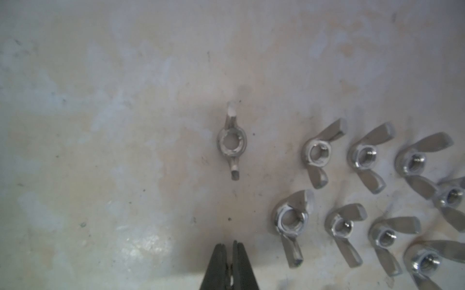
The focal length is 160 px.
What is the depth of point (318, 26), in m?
0.084
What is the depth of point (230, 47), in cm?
8.2
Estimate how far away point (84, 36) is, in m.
0.077
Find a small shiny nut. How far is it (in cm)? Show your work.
Location: (362, 152)
Opposite edges: (347, 155), (376, 158)
Apparent span = sqrt((376 - 347)**2 + (158 - 155)**2) = 29 px
Actual span ~ 1.6 cm
Distance from the camera = focal length * actual span / apparent span = 160 * 1.6 / 29 = 8.8 cm
